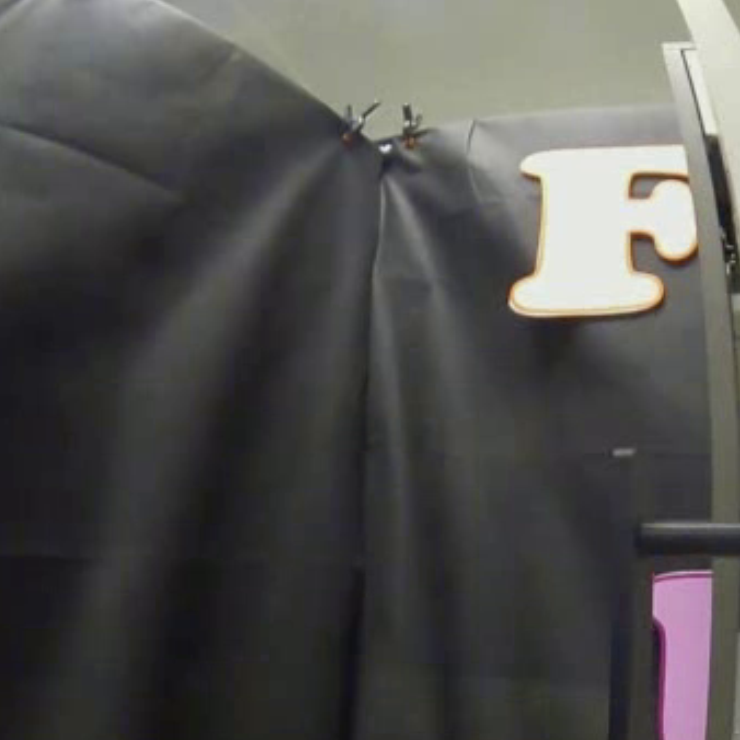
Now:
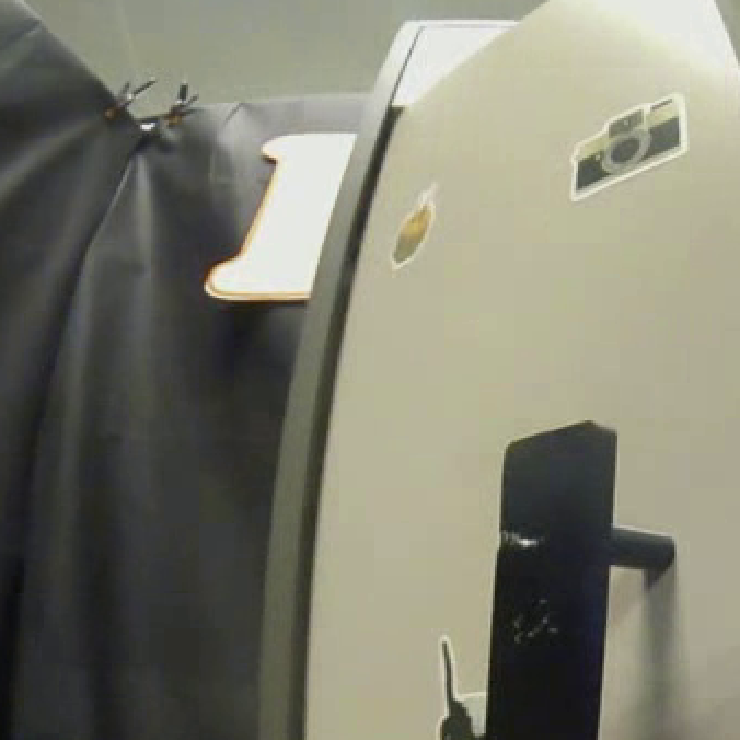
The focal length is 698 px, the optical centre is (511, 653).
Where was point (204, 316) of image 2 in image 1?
[508, 333]
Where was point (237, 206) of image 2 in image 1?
[515, 224]
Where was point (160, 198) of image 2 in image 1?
[426, 218]
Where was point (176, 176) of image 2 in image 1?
[434, 196]
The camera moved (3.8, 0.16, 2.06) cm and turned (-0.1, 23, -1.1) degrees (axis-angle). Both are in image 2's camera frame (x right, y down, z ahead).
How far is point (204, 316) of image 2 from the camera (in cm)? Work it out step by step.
Match in image 1: (508, 333)
Lens distortion: too large to triangulate
Depth ≈ 39.1 cm
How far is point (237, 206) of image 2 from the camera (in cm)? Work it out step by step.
Match in image 1: (515, 224)
Lens distortion: too large to triangulate
Depth ≈ 37.3 cm
